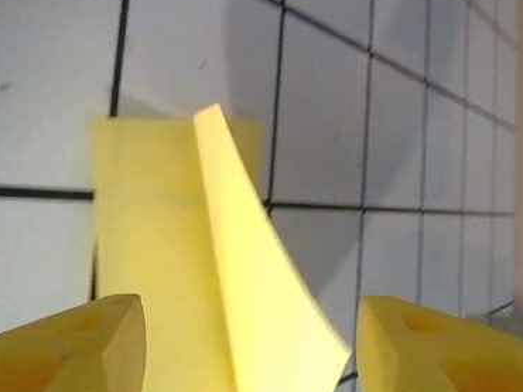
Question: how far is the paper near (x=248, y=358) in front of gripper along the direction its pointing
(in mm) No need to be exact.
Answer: 89

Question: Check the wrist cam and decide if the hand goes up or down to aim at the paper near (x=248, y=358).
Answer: down

